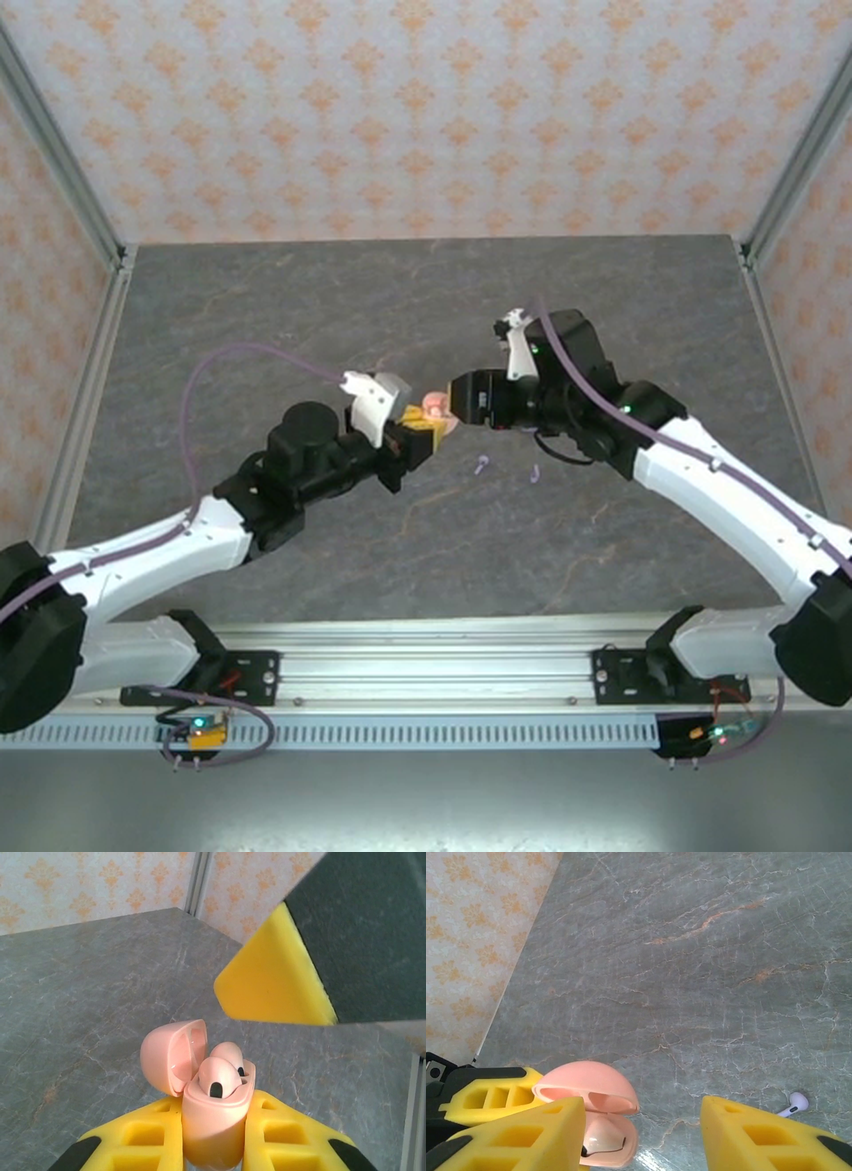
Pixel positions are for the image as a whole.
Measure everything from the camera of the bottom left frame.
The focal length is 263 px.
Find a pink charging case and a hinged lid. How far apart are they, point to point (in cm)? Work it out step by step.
Pink charging case: pixel (212, 1121), depth: about 7.0 cm
Hinged lid: pixel (168, 1051), depth: about 7.4 cm
Gap across the image: about 2.2 cm
Depth gap = 7.4 - 7.0 = 0.4 cm
Total distance = sqrt(gap across the image^2 + depth gap^2) = sqrt(2.2^2 + 0.4^2) = 2.2 cm
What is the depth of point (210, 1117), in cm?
7.0
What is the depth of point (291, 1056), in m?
0.426
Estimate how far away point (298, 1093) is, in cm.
37.4
